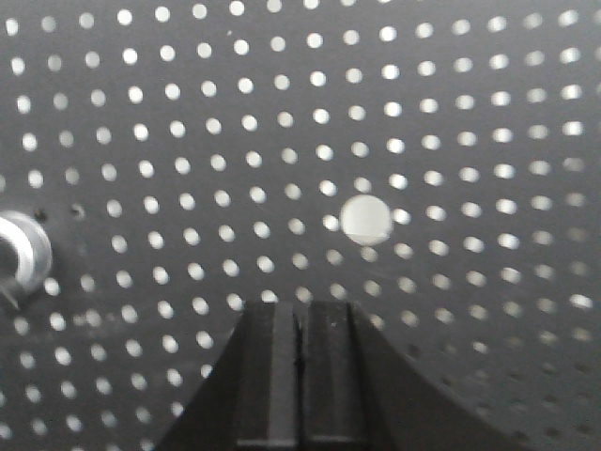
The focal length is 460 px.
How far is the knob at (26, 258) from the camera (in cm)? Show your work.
Actual size: about 3.3 cm
Endpoints: (26, 215), (26, 296)
Apparent size = 296 - 215 = 81 px
Depth = focal length * actual size / apparent size = 460 * 3.3 / 81 = 18.7 cm
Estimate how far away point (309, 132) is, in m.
0.195
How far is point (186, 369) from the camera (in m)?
0.198
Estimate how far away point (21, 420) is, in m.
0.201
